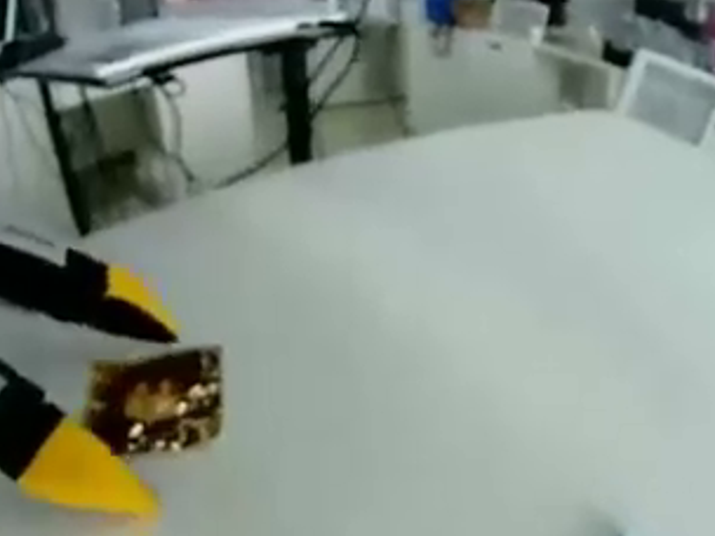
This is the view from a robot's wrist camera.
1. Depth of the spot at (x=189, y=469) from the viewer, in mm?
170 millimeters
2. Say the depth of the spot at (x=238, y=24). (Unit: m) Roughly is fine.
0.42 meters
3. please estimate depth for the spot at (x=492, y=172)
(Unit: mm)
468 millimeters
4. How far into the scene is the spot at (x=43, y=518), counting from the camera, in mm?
141 millimeters
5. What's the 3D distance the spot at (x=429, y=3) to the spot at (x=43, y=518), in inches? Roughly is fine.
118 inches
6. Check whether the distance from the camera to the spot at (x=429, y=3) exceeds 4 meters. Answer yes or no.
No
